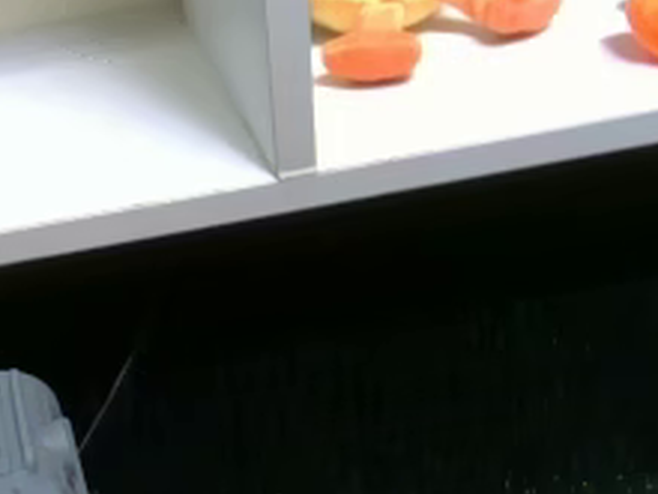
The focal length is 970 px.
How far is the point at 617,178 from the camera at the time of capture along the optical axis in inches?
19.56

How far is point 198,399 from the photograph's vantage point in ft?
1.197

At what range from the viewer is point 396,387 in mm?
367

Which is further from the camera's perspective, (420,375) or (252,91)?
(420,375)

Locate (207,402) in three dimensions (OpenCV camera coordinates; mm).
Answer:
(-46, 59, 363)

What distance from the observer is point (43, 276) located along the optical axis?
442mm

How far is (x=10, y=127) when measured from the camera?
0.348 meters

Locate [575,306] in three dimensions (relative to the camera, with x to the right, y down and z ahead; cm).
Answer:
(9.2, 2.4, 40.8)

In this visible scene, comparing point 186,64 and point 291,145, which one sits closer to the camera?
point 291,145

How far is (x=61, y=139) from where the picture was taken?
1.109 feet

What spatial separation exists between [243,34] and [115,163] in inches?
2.31

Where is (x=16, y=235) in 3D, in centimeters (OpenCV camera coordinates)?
(-9.5, -0.4, 28.7)

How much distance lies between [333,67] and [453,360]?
11.8 centimetres

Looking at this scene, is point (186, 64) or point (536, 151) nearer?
point (536, 151)

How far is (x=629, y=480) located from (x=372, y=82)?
6.09 inches

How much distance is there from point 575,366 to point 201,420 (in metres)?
0.136

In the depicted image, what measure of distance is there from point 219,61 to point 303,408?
13.4 cm

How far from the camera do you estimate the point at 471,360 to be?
38.1 cm

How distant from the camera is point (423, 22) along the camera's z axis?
1.296 feet

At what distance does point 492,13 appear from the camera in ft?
1.228

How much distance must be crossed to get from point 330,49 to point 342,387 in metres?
0.122
